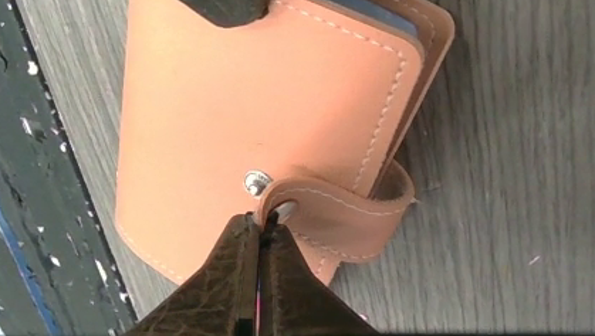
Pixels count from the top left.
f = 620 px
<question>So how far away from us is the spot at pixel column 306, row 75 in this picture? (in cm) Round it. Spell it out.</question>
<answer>thirteen centimetres</answer>
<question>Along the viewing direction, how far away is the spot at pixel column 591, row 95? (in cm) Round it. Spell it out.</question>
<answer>thirteen centimetres</answer>
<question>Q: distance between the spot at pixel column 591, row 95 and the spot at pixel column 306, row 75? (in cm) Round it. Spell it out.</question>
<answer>six centimetres</answer>
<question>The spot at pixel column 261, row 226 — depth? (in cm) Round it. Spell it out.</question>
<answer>fourteen centimetres</answer>
